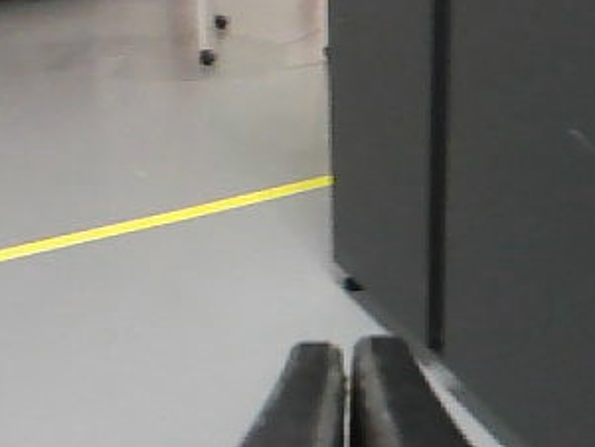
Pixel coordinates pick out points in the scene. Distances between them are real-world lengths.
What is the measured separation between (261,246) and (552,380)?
0.948 meters

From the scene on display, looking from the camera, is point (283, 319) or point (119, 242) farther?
point (119, 242)

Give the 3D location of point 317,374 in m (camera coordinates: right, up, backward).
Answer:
(0.002, -0.016, -0.105)

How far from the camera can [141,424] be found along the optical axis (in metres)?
1.640

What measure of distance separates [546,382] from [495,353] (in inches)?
4.95

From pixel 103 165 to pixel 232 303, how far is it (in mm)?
854

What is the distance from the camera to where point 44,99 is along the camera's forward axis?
3179mm

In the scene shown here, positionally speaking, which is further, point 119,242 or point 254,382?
point 119,242

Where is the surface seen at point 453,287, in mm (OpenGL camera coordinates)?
(251, -104, -1575)

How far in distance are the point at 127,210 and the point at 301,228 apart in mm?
442

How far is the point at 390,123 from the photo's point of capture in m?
1.636

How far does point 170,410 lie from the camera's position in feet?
5.477

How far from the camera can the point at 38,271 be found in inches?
83.96

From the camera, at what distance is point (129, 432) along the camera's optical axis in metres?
1.625

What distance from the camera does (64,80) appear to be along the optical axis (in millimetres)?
3348

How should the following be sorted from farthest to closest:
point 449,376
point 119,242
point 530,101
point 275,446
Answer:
1. point 119,242
2. point 449,376
3. point 530,101
4. point 275,446

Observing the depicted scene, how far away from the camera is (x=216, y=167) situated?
2.617m

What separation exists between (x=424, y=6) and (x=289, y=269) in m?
0.791

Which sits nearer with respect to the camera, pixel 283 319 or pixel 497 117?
pixel 497 117

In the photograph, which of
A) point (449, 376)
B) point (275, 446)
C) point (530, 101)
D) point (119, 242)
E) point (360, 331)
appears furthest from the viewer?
point (119, 242)

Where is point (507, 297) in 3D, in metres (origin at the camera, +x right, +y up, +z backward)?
(0.307, -0.109, -1.432)

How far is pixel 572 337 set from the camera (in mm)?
1304

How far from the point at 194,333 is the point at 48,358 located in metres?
0.266
